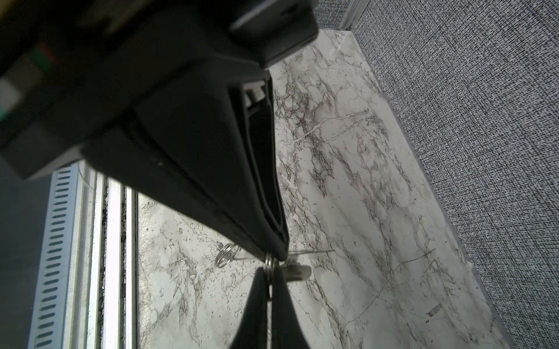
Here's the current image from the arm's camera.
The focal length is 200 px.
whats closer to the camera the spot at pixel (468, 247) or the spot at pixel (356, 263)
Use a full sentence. Of the spot at pixel (468, 247) and the spot at pixel (356, 263), the shallower in depth is the spot at pixel (356, 263).
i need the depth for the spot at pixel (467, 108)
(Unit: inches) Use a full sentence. The spot at pixel (467, 108) appears at a camera distance of 18.7 inches.
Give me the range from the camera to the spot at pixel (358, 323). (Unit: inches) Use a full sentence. From where the picture was taken, the spot at pixel (358, 323) is about 14.7 inches away.
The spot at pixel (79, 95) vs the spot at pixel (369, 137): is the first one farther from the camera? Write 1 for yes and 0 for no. 0
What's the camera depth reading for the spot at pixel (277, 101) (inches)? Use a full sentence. Measured from the camera, the spot at pixel (277, 101) is 21.0 inches away.
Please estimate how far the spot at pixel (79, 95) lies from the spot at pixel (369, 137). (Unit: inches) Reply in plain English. Straight-line distance, the spot at pixel (79, 95) to the spot at pixel (369, 137): 23.9 inches.
